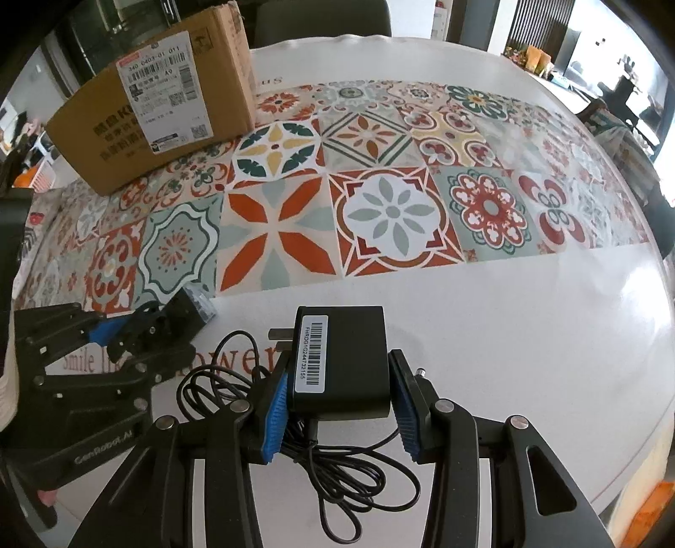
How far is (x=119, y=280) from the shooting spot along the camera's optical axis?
0.18m

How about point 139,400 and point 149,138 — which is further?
point 149,138

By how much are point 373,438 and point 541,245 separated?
0.689 feet

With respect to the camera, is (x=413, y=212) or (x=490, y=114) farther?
(x=490, y=114)

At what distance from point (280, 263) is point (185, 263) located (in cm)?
8.3

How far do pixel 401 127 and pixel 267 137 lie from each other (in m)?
0.14

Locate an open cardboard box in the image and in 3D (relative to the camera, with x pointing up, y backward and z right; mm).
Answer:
(168, 113), at (172, -166, -168)

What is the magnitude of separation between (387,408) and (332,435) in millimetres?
67

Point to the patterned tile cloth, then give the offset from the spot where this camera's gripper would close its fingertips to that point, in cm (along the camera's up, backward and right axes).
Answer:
[392, 215], offset (9.4, -6.1, 3.8)

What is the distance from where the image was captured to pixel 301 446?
96 millimetres

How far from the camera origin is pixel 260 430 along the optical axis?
0.225 ft

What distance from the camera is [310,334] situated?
113mm

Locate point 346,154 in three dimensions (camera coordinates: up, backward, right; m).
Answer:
(0.124, -0.214, 0.005)

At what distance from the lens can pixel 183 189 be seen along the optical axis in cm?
21.1

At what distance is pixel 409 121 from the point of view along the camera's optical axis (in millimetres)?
234

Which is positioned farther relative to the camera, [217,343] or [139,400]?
[217,343]

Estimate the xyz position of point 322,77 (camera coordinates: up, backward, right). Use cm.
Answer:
(30.4, -27.9, -2.7)

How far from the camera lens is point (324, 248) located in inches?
7.16

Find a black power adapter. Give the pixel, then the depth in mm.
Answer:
(341,358), 105 mm

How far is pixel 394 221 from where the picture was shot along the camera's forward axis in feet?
0.62
